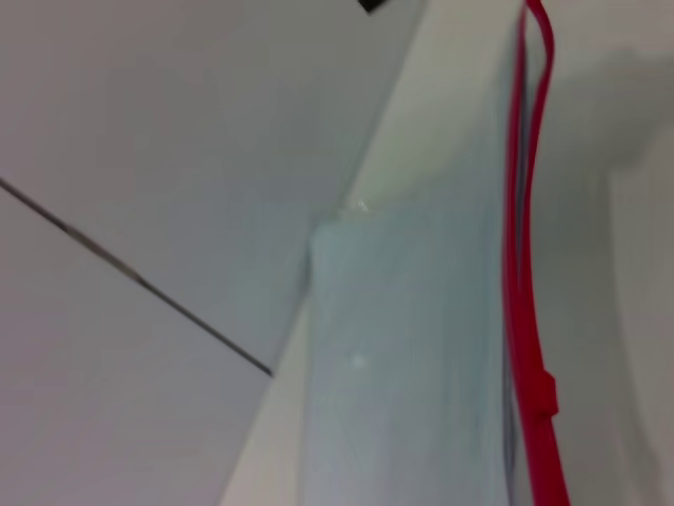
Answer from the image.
Give me the direct distance from the surface at column 114, row 416 to the surface at column 156, row 109. (Unit: centimeters)

About 17 centimeters

Can you tell how far the zipper @ column 522, row 264 is from the camera? (Unit: centimeters)

About 34 centimeters

Calculate the distance from the bag @ column 400, row 358 to the zipper @ column 522, row 264. (Unit: centimeters)

About 8 centimeters

the depth at the bag @ column 400, row 358? (Unit: centimeters)

About 36 centimeters

